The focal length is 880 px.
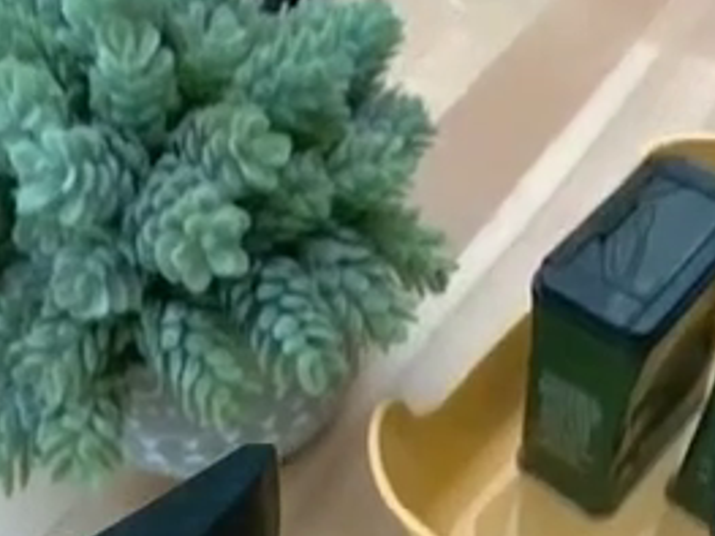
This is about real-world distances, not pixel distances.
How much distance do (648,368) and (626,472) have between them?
5.2 centimetres

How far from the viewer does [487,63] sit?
392 mm

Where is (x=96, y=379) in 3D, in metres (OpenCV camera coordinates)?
(-0.056, 0.024, 0.191)

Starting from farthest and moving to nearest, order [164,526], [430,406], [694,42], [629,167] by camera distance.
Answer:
[694,42] → [629,167] → [430,406] → [164,526]

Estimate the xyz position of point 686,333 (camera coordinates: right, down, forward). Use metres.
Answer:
(0.075, 0.015, 0.198)

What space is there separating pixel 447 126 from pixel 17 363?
22.4 centimetres

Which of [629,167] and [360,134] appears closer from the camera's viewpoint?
[360,134]

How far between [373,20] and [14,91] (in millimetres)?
89

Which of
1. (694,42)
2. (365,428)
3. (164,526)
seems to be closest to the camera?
(164,526)

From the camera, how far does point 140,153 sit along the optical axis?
0.597ft

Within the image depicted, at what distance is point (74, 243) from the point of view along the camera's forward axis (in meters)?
0.18

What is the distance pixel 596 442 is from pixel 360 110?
102 millimetres

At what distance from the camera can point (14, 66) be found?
0.17m

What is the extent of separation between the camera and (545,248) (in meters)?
0.32

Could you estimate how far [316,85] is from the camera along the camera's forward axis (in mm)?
189

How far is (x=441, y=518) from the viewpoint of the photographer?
241 mm

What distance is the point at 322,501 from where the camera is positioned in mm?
257

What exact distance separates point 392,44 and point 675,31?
8.74 inches

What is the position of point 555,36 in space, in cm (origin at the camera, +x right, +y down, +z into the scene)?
(8.9, -10.3, 40.0)

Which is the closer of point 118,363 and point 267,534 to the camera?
point 267,534

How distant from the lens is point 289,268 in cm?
19.2

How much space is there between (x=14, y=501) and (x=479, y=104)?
0.771ft

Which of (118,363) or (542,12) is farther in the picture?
(542,12)
